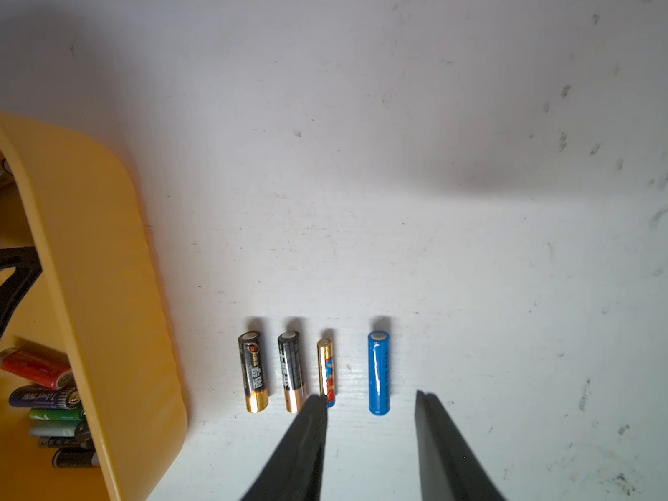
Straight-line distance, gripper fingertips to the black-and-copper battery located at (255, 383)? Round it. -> 12 cm
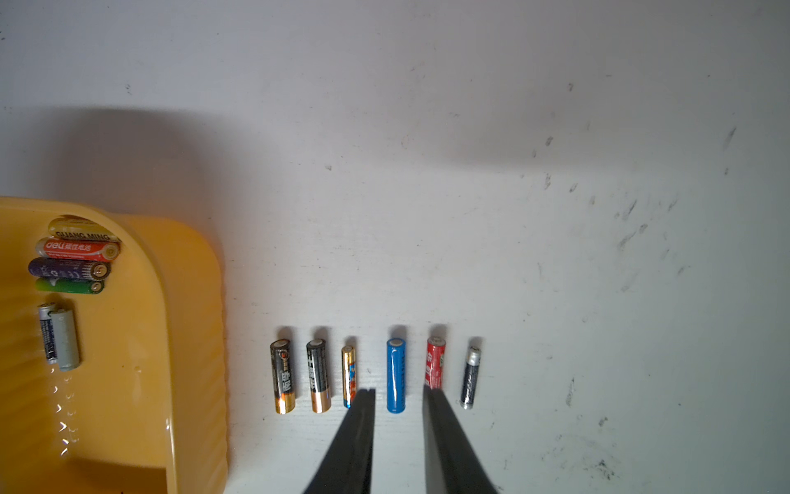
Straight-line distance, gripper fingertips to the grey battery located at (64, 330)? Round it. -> 27 cm
